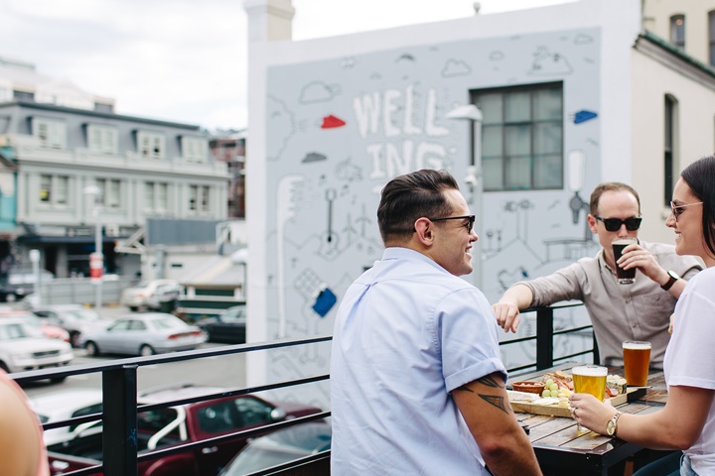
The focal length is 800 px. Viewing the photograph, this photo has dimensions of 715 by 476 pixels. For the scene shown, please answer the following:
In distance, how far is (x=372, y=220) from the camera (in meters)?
16.7

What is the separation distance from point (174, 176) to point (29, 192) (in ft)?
36.7

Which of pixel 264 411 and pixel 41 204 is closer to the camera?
pixel 264 411

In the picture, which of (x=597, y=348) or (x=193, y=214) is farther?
(x=193, y=214)

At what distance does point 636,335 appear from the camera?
4160 millimetres

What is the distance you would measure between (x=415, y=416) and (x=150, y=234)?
186 ft

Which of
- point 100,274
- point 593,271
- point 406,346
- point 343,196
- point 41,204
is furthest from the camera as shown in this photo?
point 41,204

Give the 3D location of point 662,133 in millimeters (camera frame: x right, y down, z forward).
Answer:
(5653, -1941, 14658)

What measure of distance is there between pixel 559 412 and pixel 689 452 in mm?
698

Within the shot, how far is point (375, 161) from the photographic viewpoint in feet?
55.0

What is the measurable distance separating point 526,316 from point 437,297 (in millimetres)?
12769

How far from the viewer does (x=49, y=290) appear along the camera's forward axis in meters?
47.1

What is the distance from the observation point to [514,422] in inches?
92.5

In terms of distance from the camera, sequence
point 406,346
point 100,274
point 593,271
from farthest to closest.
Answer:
point 100,274 → point 593,271 → point 406,346

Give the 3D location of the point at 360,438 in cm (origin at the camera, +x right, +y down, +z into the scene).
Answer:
(1, 62, 246)

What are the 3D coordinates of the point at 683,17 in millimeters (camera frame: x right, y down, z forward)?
(11121, -7536, 27007)

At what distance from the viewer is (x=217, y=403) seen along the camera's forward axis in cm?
1053

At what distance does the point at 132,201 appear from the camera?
201ft

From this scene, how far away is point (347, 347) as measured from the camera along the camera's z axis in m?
2.57

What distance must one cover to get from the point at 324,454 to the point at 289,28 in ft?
54.2

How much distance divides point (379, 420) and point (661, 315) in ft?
7.45

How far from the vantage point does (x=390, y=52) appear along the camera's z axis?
54.1ft

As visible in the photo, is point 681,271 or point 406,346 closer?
point 406,346
